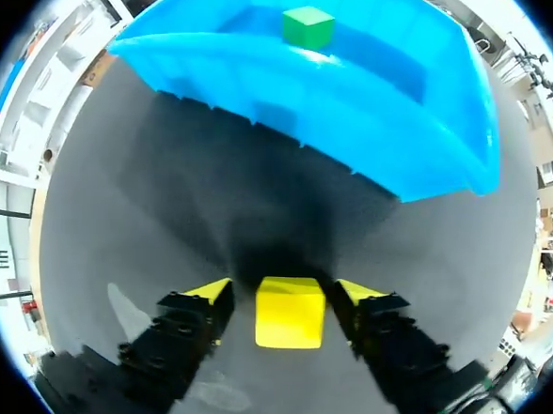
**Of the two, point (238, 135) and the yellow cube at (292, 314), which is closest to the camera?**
The yellow cube at (292, 314)

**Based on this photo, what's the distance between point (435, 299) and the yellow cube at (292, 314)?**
Approximately 11.9 centimeters

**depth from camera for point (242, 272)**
Approximately 11.4 centimeters

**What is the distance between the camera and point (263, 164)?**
Approximately 12.1 centimeters

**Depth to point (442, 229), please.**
Approximately 10.8 centimeters

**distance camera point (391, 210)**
Approximately 11.2 centimeters

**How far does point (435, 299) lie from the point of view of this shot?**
Approximately 10.2 centimeters

